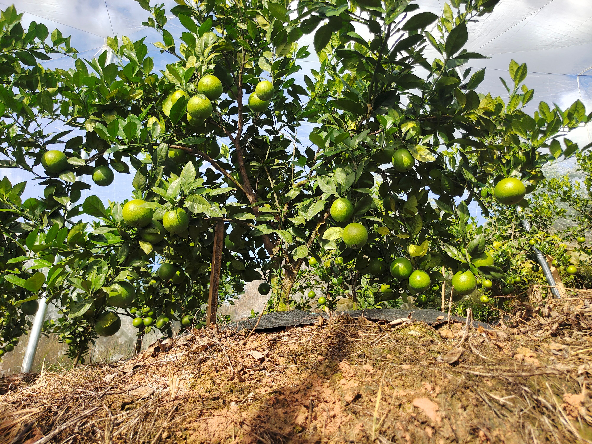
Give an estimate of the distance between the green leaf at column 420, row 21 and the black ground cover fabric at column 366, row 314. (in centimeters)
80.0 centimeters
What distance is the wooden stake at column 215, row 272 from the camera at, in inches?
50.8 inches
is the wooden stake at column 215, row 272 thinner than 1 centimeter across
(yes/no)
No
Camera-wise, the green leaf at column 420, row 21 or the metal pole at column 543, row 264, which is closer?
The green leaf
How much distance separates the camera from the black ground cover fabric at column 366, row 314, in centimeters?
126.1 centimeters
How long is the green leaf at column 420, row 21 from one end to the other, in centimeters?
9.4 centimeters
